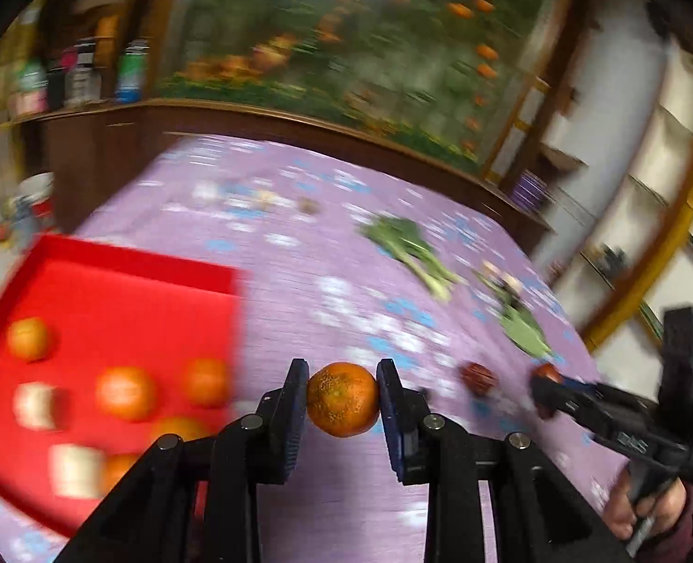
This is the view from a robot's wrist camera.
<question>Along the viewing direction, how far away is pixel (494, 392)? In inches, please. Just the number.</question>
<answer>10.8</answer>
<question>Of the two, the shallow red plastic tray near (126, 254) and the small round orange mandarin near (343, 399), which one is farther back?</question>
<answer>shallow red plastic tray</answer>
<question>Guess how far pixel (448, 408) is from the lens. In inches, please. Just the number.</question>
<answer>9.4</answer>
